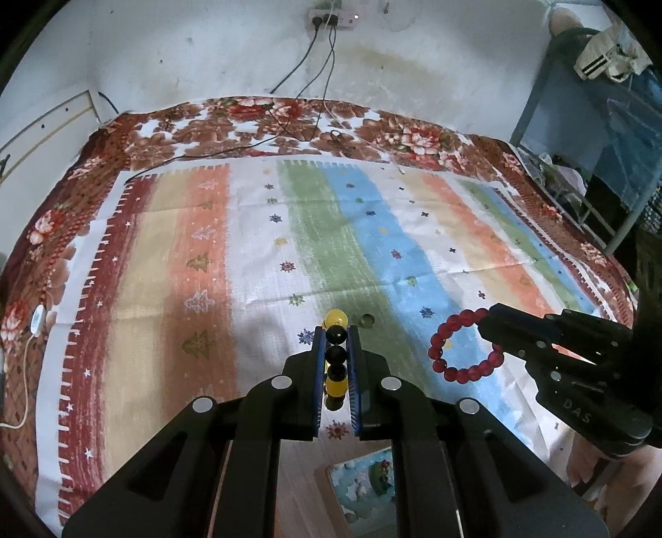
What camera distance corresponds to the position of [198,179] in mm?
477

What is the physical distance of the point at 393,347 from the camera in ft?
1.05

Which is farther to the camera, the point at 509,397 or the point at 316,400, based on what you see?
the point at 509,397

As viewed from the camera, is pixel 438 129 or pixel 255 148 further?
pixel 438 129

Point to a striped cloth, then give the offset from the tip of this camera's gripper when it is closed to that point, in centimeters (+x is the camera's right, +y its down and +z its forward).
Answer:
(257, 232), offset (-13.0, -10.3, 27.8)

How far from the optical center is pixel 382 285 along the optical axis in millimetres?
387

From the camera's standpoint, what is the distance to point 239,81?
2.337 feet

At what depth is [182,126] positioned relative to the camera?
610 millimetres

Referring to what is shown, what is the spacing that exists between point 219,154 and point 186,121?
27.7cm

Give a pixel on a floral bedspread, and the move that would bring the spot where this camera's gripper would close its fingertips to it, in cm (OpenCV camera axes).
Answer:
(232, 120), offset (-34.1, -54.2, 55.4)

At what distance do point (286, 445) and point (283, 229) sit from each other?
0.33 m

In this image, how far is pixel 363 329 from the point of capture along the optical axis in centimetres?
32.8

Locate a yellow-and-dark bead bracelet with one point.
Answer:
(335, 360)

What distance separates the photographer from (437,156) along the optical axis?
869mm

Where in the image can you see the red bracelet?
(466, 346)

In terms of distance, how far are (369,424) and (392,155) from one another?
864mm

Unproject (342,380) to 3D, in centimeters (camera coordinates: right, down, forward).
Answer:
(0.4, 5.2, 11.6)

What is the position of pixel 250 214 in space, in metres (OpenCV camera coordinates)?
(-0.153, -0.106, 0.435)

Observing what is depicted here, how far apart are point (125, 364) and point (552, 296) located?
0.85 m

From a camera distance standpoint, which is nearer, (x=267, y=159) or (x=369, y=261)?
(x=369, y=261)

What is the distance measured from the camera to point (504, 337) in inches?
5.28
